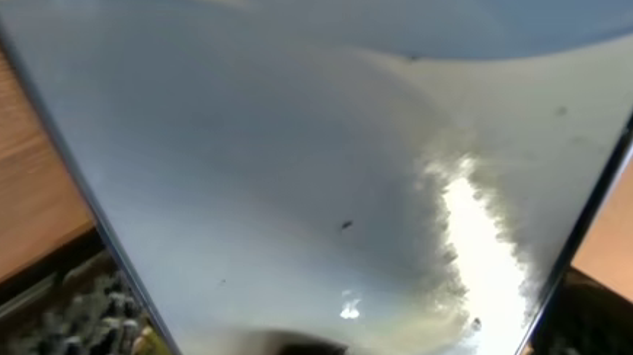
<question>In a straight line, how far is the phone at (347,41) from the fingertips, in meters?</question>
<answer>0.055 meters</answer>
